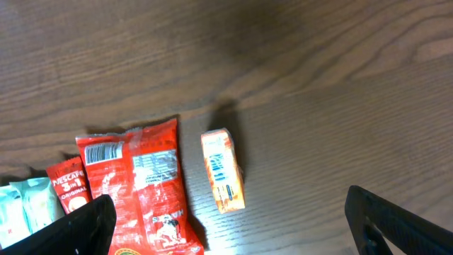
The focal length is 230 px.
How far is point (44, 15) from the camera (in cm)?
26.6
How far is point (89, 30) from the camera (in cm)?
26.4
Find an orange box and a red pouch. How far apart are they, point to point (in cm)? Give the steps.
Orange box: pixel (221, 163), depth ~ 20.8 cm
Red pouch: pixel (65, 173), depth ~ 24.1 cm
Offset in the image plane ~ 16.6 cm
Depth offset = 24.1 - 20.8 = 3.3 cm
Straight-line distance = sqrt(offset in the image plane**2 + depth offset**2) = sqrt(16.6**2 + 3.3**2) = 16.9 cm
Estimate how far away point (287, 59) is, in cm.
25.7
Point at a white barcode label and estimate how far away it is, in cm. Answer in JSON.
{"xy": [101, 152], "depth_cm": 23.5}
